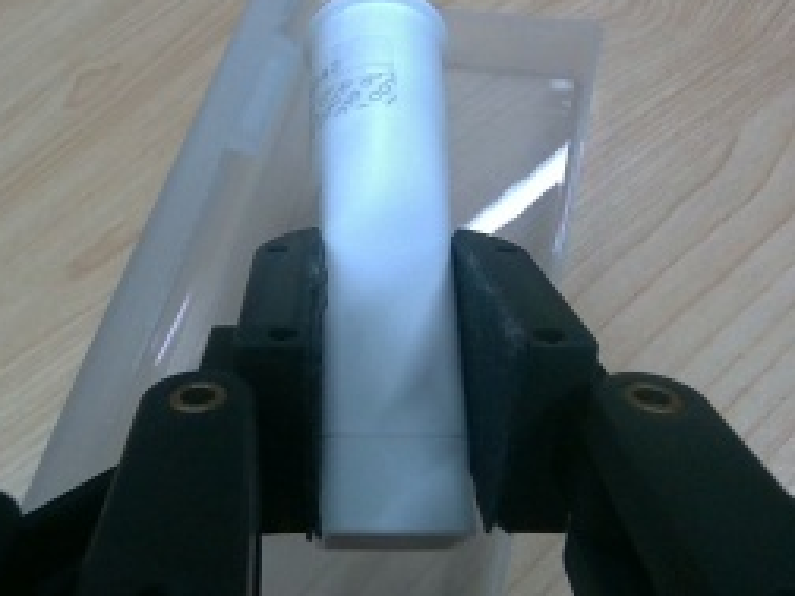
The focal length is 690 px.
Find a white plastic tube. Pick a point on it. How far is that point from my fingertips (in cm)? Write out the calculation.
Where the fingertips would meet: at (380, 314), depth ≈ 11.4 cm
White plastic tube: at (399, 502), depth ≈ 8.6 cm
Ahead = object depth - fingertip depth = 8.6 - 11.4 = -2.8 cm
Right of the fingertips ≈ 0.0 cm
Down from the fingertips ≈ 2.2 cm
Distance = sqrt(ahead^2 + right^2 + down^2) = sqrt((-2.8)^2 + 0.0^2 + 2.2^2) = 3.6 cm
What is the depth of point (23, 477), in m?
0.166
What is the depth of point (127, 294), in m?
0.081
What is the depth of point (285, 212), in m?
0.185
